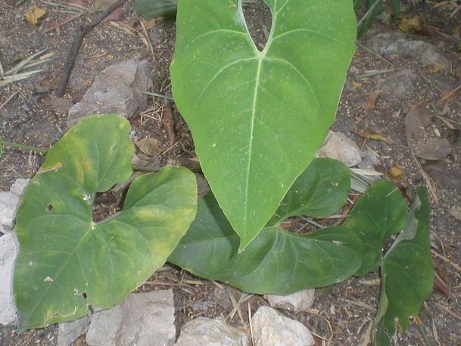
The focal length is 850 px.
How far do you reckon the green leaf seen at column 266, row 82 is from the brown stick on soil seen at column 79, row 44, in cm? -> Somewhere around 38.2 cm.
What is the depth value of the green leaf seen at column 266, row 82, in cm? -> 86.1 cm.
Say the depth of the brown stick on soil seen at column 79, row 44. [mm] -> Roughly 1151 mm from the viewpoint.
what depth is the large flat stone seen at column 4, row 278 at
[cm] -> Around 97.0 cm.
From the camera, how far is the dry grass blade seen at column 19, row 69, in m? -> Approximately 1.127 m.
